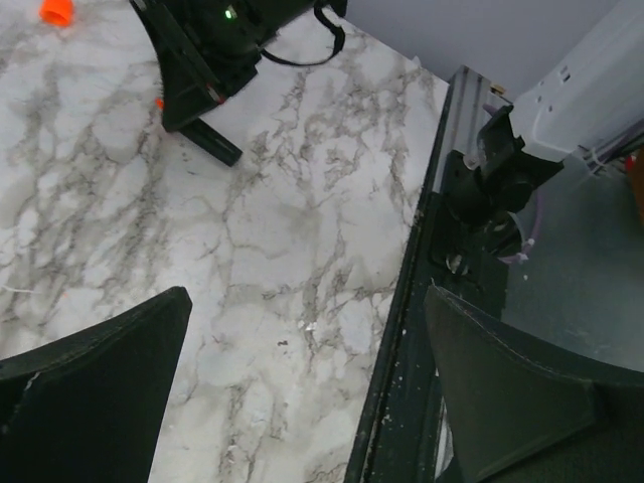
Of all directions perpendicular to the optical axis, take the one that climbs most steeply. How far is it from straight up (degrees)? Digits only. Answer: 56
